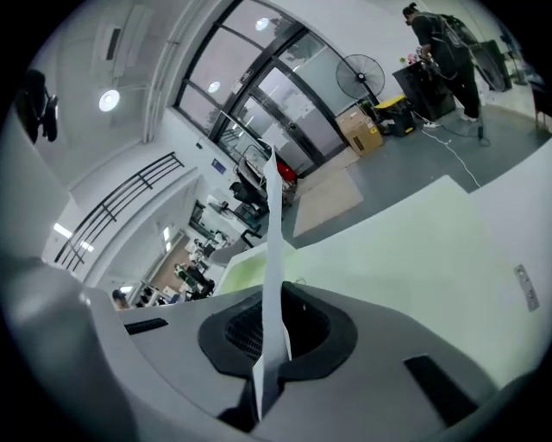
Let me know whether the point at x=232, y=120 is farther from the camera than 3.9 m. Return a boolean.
false
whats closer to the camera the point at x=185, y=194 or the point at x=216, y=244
the point at x=185, y=194
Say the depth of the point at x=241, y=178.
3.08 m
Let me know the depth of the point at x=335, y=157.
2.60 m
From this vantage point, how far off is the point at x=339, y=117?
2.00 m
